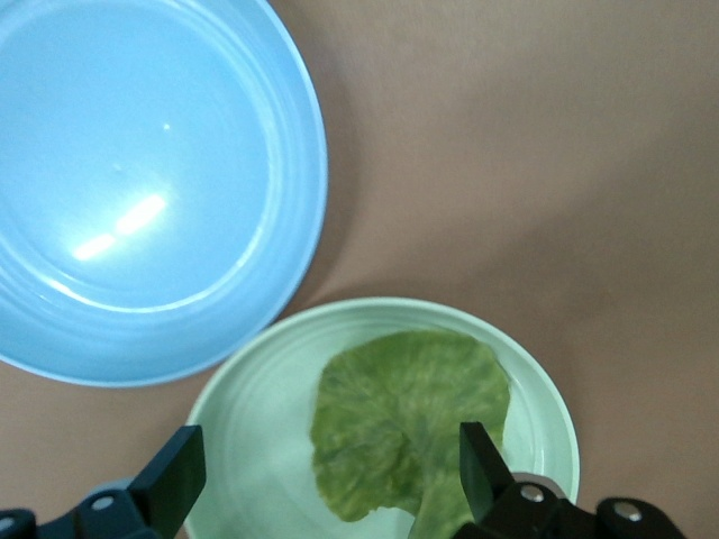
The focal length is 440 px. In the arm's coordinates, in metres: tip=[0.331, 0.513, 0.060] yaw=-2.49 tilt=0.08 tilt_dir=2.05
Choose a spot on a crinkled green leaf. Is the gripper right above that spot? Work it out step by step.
Crinkled green leaf: at (396, 395)
Where the gripper would land: (340, 377)
Offset right in the picture ~ 0.027 m
Offset up in the picture ~ -0.011 m
Picture right, in the arm's axes = (cos(yaw), sin(yaw)) = (cos(-2.49), sin(-2.49)) = (-0.795, -0.606)
Picture up, in the arm's axes = (-sin(yaw), cos(yaw)) = (0.606, -0.795)
Move = offset right * picture right + offset up * picture up = 0.027 * (-0.795, -0.606) + (-0.011) * (0.606, -0.795) = (-0.028, -0.008) m
Goal = tip + move = (0.331, 0.513) + (-0.028, -0.008) = (0.303, 0.505) m
Distance to move = sqrt((-0.028)**2 + (-0.008)**2) = 0.029 m
Lined up (within 0.02 m)? 0.029 >= 0.02, so no
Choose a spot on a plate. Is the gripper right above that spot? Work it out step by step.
Plate: at (163, 146)
Where the gripper would land: (340, 377)
Offset right in the picture ~ -0.078 m
Offset up in the picture ~ 0.109 m
Picture right, in the arm's axes = (cos(yaw), sin(yaw)) = (cos(-2.49), sin(-2.49)) = (-0.795, -0.606)
Picture up, in the arm's axes = (-sin(yaw), cos(yaw)) = (0.606, -0.795)
Move = offset right * picture right + offset up * picture up = -0.078 * (-0.795, -0.606) + 0.109 * (0.606, -0.795) = (0.128, -0.039) m
Goal = tip + move = (0.331, 0.513) + (0.128, -0.039) = (0.459, 0.474) m
Distance to move = sqrt(0.128**2 + (-0.039)**2) = 0.134 m
Lined up (within 0.02 m)? 0.134 >= 0.02, so no
